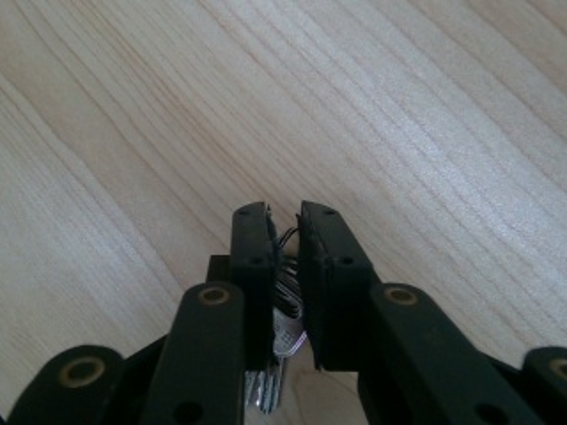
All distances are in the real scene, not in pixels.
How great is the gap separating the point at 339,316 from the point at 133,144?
0.299ft

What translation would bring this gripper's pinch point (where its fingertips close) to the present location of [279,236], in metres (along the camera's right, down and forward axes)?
(-0.001, -0.001, 0.002)

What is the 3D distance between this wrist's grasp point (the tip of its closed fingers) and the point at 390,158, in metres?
0.04

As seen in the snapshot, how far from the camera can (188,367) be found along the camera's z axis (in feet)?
0.17

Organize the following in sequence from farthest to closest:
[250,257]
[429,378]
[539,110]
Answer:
[539,110] → [250,257] → [429,378]

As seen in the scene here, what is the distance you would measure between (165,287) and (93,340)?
34mm

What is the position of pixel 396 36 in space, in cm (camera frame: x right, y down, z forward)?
(3.3, -5.3, 11.8)

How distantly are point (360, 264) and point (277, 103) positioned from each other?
2.63 inches

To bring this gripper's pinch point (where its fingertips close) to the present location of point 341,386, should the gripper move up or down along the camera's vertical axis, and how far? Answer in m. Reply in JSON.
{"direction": "down", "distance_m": 0.046}

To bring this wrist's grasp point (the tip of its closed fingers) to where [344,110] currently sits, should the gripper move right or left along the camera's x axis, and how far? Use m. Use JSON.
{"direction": "right", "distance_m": 0.019}

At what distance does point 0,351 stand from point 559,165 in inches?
7.67

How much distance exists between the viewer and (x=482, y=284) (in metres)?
0.12

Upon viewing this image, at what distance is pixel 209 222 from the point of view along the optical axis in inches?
4.91

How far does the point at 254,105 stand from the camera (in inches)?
4.83

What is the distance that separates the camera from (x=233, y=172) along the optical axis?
0.406 ft

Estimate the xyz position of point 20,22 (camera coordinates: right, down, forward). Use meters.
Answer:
(-0.096, -0.070, 0.132)

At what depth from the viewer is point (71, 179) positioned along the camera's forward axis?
0.13 meters

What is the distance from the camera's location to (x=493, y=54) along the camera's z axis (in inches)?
4.54

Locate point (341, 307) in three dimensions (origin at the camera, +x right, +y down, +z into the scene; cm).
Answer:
(1.1, 1.8, 7.6)

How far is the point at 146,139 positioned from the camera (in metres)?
0.13

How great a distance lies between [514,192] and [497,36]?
45mm

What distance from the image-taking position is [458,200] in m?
0.12

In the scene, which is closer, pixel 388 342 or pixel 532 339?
pixel 388 342

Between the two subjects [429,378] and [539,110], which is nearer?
[429,378]

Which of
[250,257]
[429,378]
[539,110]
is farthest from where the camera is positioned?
[539,110]

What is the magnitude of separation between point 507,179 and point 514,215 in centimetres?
1.0
